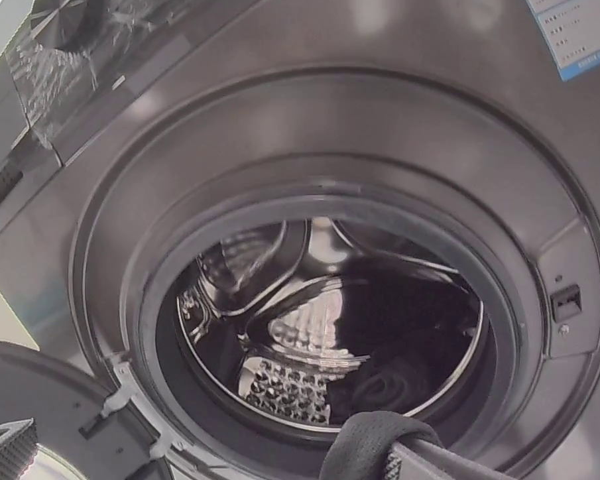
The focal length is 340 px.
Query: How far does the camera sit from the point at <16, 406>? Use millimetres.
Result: 218 millimetres, roughly.
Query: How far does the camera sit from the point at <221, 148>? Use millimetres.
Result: 210 millimetres, roughly.
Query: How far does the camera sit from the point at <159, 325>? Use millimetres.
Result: 280 millimetres, roughly.
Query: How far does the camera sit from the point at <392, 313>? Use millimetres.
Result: 567 millimetres, roughly.
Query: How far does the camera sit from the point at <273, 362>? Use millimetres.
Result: 624 millimetres, roughly.
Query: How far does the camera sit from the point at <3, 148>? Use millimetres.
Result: 207 millimetres, roughly.
